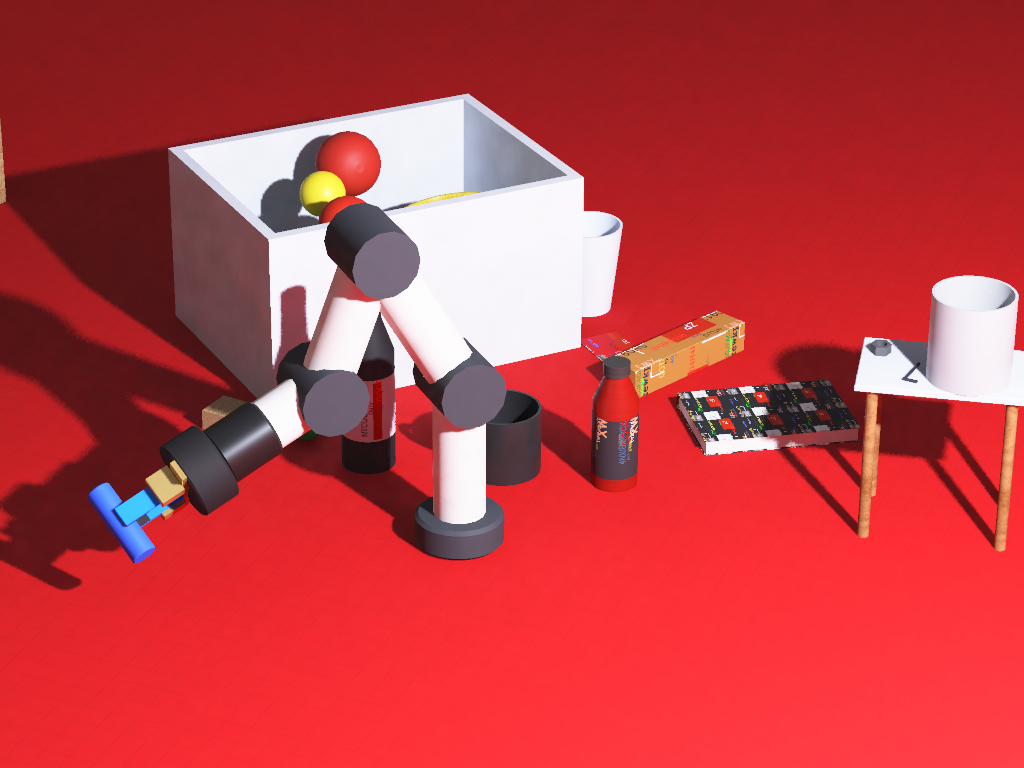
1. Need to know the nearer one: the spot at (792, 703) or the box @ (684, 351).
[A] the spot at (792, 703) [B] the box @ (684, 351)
A
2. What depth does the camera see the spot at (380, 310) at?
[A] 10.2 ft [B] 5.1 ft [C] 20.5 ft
A
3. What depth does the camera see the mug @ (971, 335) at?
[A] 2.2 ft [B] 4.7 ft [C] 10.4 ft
C
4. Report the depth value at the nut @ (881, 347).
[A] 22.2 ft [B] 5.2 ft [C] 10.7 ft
C
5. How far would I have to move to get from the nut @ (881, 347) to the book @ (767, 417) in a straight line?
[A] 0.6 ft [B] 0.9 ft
B
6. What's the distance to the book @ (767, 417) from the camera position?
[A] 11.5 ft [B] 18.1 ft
A
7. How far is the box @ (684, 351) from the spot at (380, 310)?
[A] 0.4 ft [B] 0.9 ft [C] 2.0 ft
C
